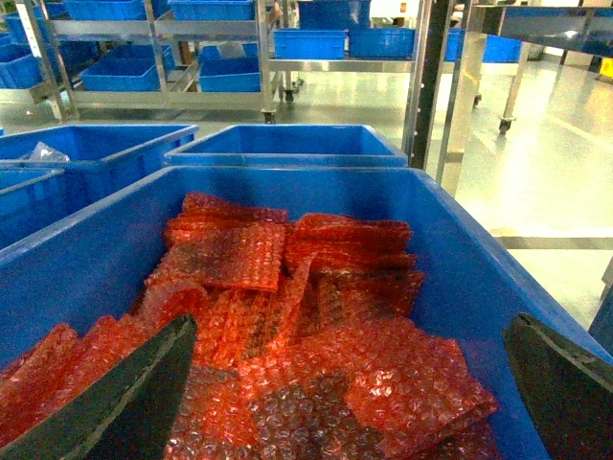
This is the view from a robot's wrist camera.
| the red bubble wrap near x=288, y=317 distance along gripper axis | 6.5 inches. |
| gripper lateral delta to the red bubble wrap near x=288, y=317 | 1.2 inches left. |
